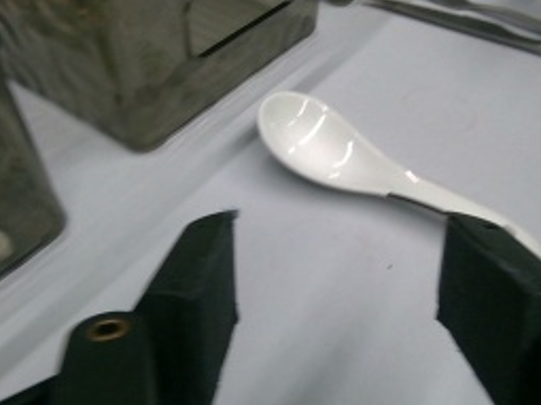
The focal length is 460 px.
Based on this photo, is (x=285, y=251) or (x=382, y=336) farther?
(x=285, y=251)

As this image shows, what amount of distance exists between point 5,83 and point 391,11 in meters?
0.253

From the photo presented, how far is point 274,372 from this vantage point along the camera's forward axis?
15.0cm

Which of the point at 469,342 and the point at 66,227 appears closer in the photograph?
the point at 469,342

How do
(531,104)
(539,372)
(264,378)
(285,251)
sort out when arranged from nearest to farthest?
(539,372), (264,378), (285,251), (531,104)

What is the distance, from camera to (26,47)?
0.691ft

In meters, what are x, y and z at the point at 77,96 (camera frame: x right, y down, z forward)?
(-0.086, -0.047, 0.211)

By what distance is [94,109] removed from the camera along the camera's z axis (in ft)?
0.684

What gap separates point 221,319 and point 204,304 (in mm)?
13

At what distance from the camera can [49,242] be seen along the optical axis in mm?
180

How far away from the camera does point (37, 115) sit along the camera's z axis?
22.7cm

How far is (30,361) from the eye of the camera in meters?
0.151

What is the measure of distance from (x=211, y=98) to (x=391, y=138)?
92 millimetres

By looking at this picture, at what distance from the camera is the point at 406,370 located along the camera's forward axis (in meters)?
0.151

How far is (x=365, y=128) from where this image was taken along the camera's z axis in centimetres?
23.1

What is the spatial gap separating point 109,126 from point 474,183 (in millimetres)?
168

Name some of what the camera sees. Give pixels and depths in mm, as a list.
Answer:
- spoon (346,160): 204 mm

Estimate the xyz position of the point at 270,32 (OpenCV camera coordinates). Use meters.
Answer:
(0.000, -0.089, 0.245)
